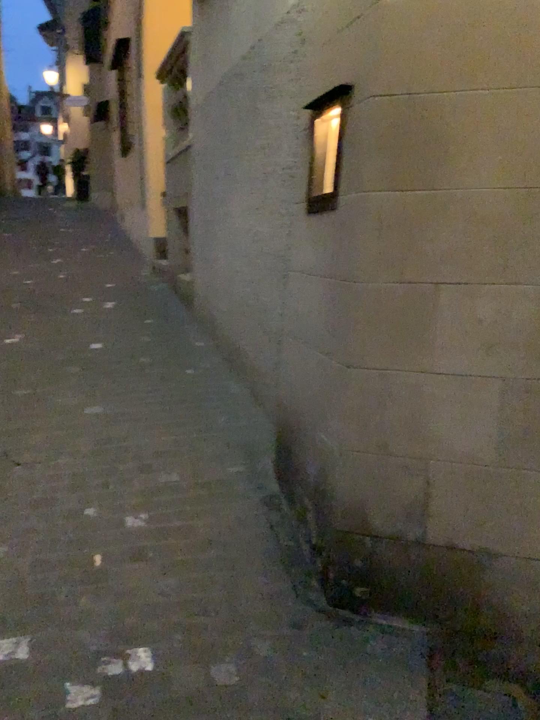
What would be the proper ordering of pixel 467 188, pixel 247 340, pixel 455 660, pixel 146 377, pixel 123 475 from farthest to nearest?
pixel 146 377, pixel 247 340, pixel 123 475, pixel 455 660, pixel 467 188

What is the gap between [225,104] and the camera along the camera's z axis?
157 inches

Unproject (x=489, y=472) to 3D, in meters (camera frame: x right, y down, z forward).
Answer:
(0.74, 0.40, 2.00)

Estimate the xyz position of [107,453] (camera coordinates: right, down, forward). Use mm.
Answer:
(-848, 527, 3137)

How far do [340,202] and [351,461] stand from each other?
0.91 metres

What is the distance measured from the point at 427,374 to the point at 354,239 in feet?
1.72

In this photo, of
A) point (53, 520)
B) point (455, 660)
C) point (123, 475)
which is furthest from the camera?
point (123, 475)

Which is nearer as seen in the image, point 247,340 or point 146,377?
point 247,340

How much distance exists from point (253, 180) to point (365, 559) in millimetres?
2234

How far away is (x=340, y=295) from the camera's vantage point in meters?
2.12

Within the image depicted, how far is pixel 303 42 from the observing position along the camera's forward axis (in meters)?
2.75

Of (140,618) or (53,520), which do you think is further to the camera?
(53,520)

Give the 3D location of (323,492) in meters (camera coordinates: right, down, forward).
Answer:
(0.22, 0.56, 2.39)

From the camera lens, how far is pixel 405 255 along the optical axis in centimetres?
202

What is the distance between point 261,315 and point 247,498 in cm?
111

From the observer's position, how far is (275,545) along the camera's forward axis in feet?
8.20

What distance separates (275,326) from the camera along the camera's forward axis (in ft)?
10.4

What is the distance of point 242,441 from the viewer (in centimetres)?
331

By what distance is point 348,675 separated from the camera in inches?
74.1

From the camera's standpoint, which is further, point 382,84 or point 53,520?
point 53,520

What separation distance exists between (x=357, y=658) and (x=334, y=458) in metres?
0.66

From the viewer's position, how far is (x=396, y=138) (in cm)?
199

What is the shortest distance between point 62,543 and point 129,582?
15.2 inches
